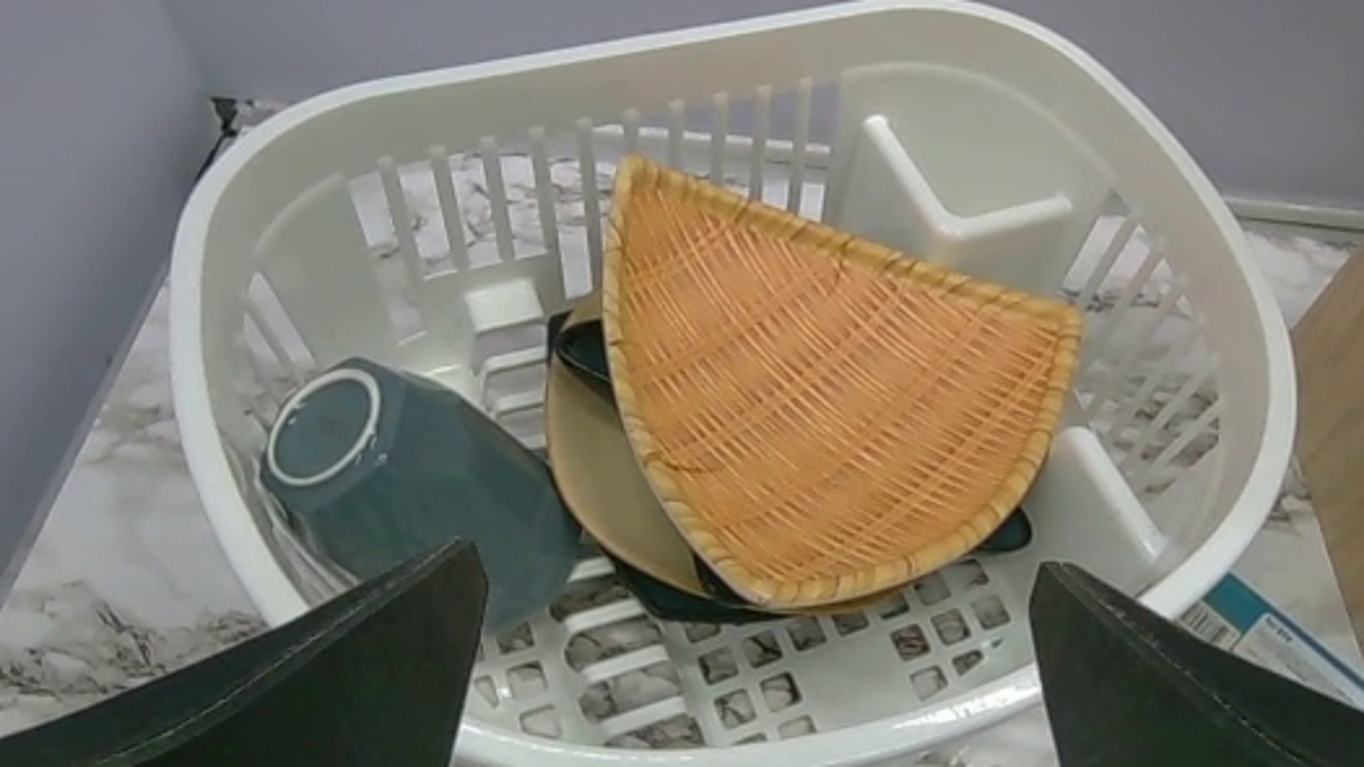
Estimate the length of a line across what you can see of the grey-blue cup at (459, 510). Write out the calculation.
True span: about 12.5 cm
Endpoints: (276, 419), (569, 566)
Span in pixels = sqrt((569 - 276)^2 + (566 - 419)^2) = 328 px
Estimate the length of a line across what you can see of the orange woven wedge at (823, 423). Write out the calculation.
True span: about 18.3 cm
Endpoints: (609, 350), (1024, 492)
Span in pixels = sqrt((1024 - 609)^2 + (492 - 350)^2) = 439 px
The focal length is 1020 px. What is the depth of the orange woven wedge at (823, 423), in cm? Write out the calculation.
Distance = focal length * true span / span in pixels = 1020 * 18.3 / 439 = 42.5 cm
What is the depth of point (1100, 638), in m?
0.12
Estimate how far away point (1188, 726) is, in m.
0.09
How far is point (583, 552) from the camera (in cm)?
43.9
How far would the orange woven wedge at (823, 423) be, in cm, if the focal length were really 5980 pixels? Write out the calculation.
Distance = focal length * true span / span in pixels = 5980 * 18.3 / 439 = 249.3 cm
